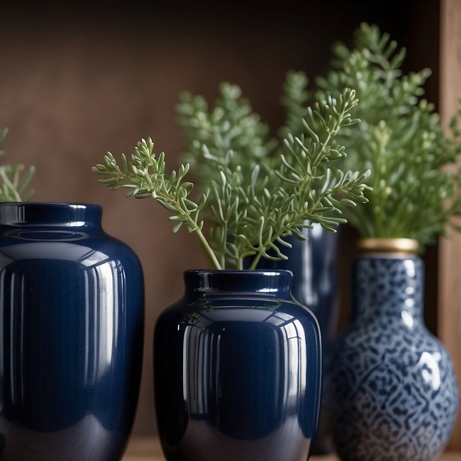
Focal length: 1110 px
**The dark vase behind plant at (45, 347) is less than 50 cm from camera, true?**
no

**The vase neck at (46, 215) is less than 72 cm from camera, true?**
no

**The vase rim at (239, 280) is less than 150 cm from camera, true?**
yes

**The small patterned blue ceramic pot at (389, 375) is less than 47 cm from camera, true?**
no

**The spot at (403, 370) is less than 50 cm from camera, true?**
no

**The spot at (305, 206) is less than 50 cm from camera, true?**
no

